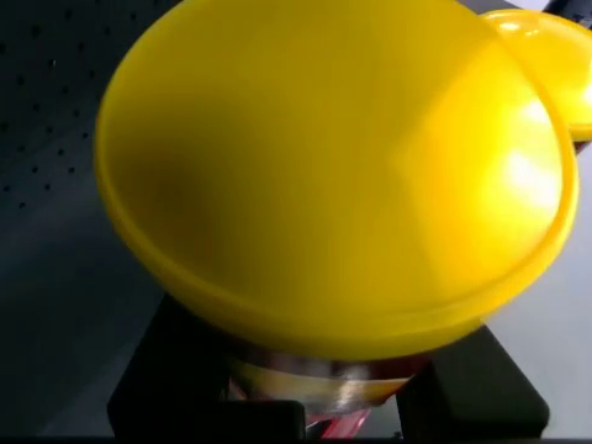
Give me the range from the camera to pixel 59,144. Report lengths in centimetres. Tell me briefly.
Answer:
Pixel 59,144 lies at roughly 33.1 centimeters from the camera.
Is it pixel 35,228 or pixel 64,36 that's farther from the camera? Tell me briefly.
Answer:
Comparing how far pixel 35,228 and pixel 64,36 are from the camera, the farther is pixel 35,228.
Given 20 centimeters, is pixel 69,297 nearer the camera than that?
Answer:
No
